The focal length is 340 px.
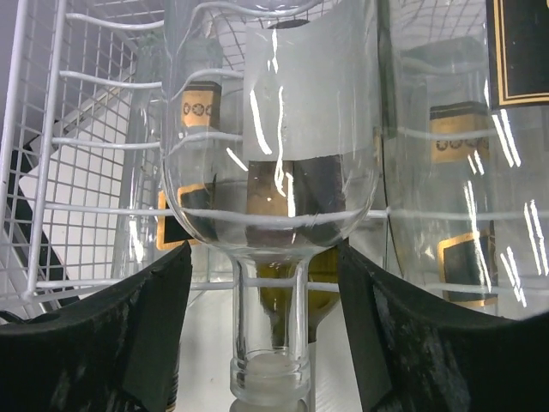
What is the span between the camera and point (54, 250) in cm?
31.9

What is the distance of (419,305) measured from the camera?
0.082 meters

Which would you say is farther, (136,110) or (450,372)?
(136,110)

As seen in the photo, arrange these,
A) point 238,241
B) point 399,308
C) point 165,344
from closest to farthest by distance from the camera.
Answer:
point 399,308
point 165,344
point 238,241

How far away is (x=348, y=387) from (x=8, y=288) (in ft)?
1.042

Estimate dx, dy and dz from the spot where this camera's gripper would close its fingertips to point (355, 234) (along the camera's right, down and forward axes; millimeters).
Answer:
(70, 2, 127)

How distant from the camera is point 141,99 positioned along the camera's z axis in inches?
9.40

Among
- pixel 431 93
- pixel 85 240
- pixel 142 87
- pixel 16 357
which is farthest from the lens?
pixel 85 240

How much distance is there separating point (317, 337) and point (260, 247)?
0.537 feet

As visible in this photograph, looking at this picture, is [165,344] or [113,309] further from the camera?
[165,344]

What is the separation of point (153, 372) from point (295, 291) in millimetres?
65

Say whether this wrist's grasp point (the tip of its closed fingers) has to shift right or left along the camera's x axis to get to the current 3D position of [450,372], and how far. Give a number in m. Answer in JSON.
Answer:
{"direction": "right", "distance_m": 0.035}

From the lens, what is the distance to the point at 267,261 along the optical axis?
0.143 m

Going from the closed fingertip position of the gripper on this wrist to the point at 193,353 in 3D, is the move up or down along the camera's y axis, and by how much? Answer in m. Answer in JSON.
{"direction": "down", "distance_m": 0.105}

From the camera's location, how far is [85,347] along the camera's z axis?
6.7cm

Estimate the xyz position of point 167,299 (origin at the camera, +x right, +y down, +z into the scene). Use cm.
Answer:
(-3.8, 3.2, 11.6)

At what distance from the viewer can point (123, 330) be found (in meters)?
0.083

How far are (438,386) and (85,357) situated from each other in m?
0.069

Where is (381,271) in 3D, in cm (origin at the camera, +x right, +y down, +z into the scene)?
(3.4, 2.1, 11.0)

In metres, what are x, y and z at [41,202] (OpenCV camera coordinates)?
(-0.129, -0.003, 0.182)

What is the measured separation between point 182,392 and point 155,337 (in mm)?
218

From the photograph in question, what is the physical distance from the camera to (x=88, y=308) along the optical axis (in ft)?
0.272

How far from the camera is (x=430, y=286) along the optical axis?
0.626 ft

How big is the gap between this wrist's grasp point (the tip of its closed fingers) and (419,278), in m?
0.102

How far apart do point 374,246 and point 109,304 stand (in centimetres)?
22.4

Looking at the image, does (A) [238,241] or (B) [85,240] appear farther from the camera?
(B) [85,240]

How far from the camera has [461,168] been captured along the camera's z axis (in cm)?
19.4
